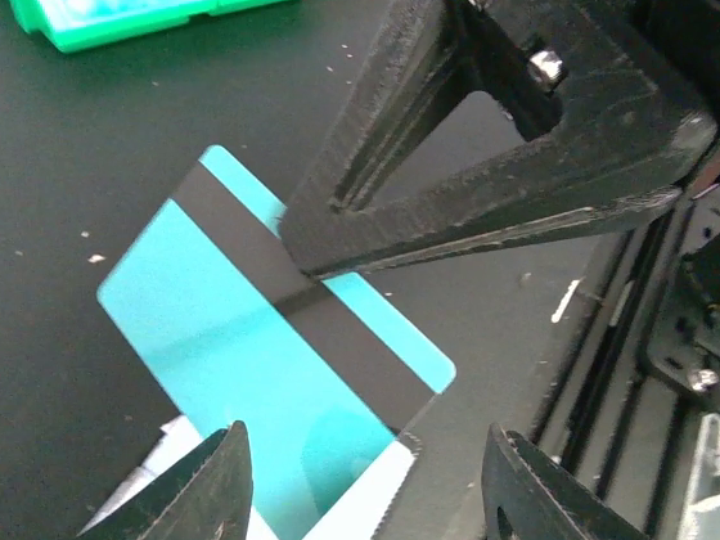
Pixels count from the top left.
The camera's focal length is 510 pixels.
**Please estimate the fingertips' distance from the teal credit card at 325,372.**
roughly 2.0 centimeters

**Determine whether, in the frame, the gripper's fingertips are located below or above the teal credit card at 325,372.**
below

